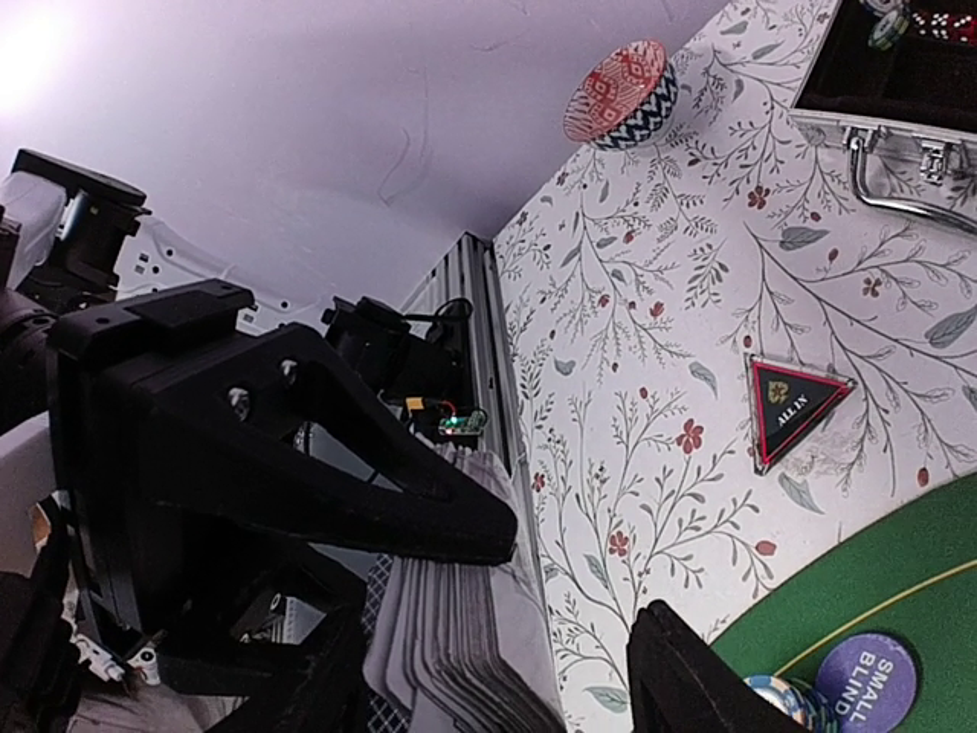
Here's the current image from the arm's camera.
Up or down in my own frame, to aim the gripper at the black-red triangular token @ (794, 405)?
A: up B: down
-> B
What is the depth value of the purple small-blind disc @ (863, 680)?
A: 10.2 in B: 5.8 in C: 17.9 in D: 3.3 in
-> B
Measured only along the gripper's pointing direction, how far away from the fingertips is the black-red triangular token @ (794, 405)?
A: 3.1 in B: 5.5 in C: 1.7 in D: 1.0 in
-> B
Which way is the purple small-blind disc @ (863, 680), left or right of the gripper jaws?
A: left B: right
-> B
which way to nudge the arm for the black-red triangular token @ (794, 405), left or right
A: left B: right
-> B
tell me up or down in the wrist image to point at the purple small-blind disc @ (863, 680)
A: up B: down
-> B
